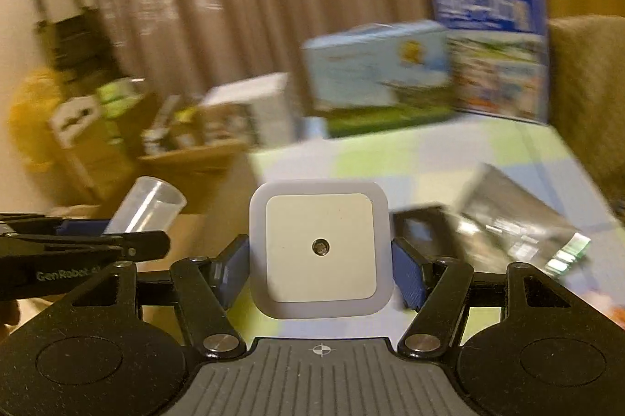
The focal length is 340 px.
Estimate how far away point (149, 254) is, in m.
0.172
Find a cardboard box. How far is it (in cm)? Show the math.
Location: (384, 76)
Opposite edges: (311, 88), (449, 66)
Size in pixels = √((449 − 311)² + (88 − 66)²) = 140 px
Real size ≈ 27.9 cm
Depth = focal length × real size / size in pixels = 340 × 27.9 / 140 = 67.8 cm
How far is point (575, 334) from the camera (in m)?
0.049
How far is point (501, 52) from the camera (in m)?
0.581
